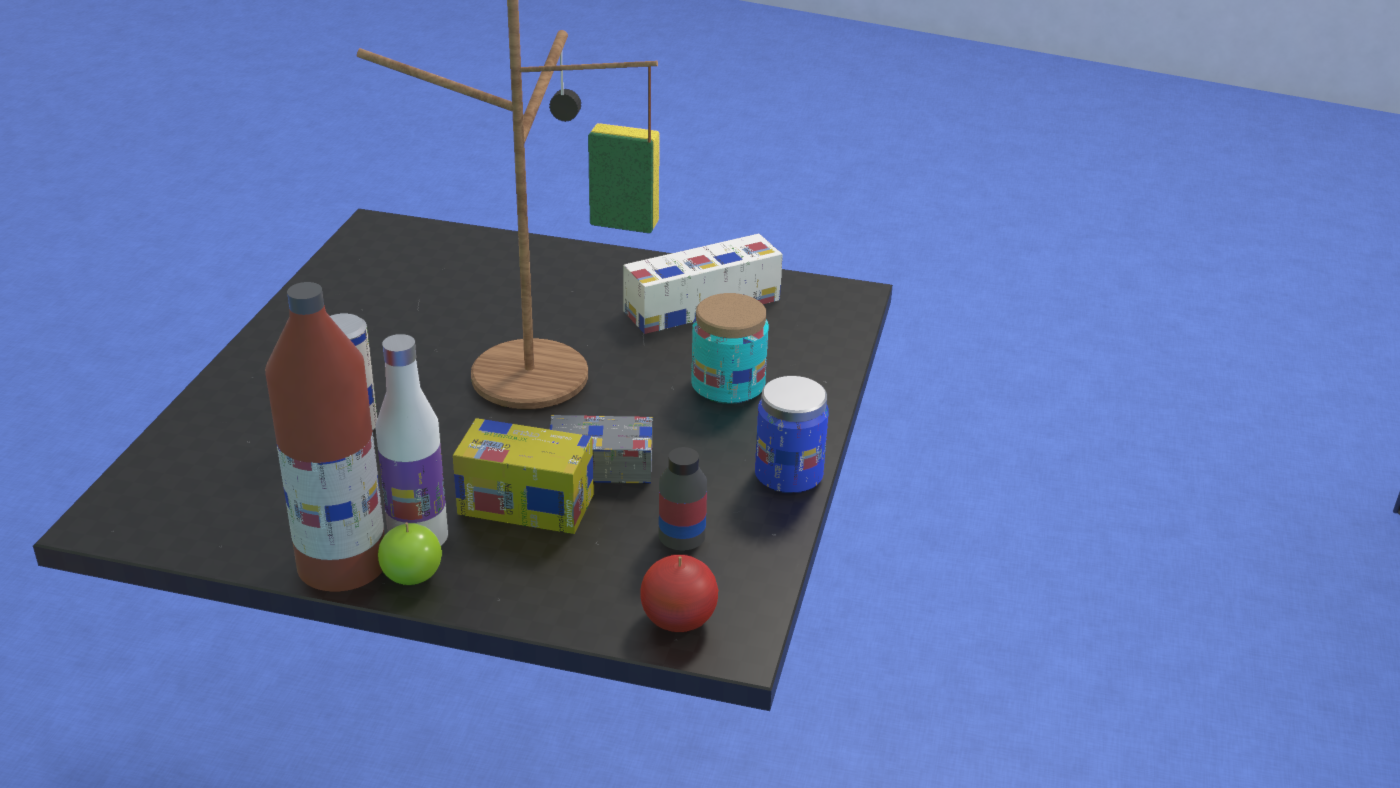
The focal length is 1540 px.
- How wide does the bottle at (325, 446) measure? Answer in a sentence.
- Side to side, the width of the bottle at (325, 446) is about 8 cm.
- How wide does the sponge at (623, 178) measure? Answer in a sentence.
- Side to side, the width of the sponge at (623, 178) is about 8 cm.
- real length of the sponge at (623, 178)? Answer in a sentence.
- The real-world length of the sponge at (623, 178) comes to approximately 11 cm.
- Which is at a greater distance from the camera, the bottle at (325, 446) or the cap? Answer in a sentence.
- Looking at the bottle at (325, 446) and the cap, the one further back is the cap.
